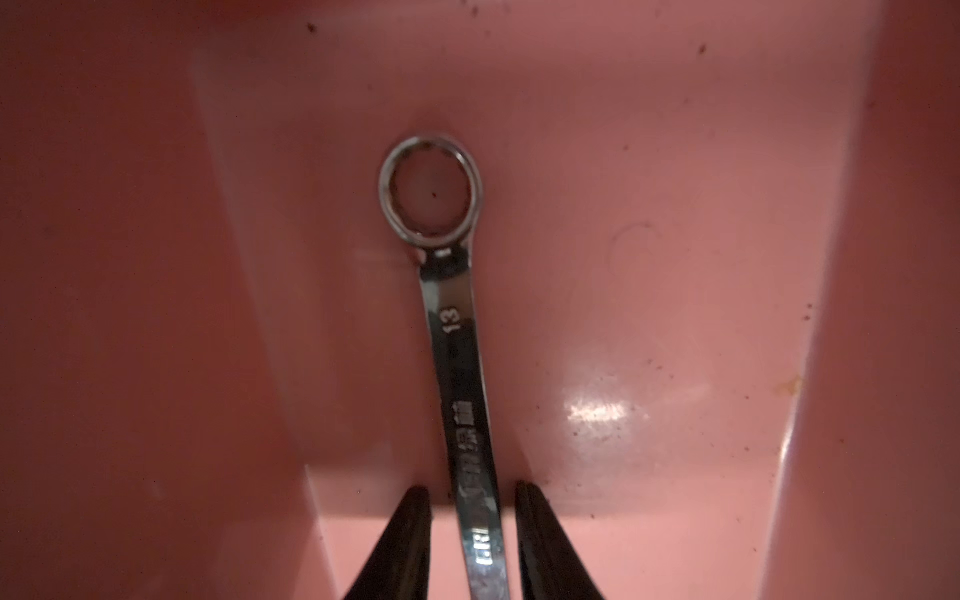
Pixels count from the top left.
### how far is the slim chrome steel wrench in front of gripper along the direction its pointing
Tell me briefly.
Estimated 0.8 cm.

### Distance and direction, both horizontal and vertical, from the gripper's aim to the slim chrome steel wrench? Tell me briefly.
Shift 0.7 cm to the left and 6.6 cm up.

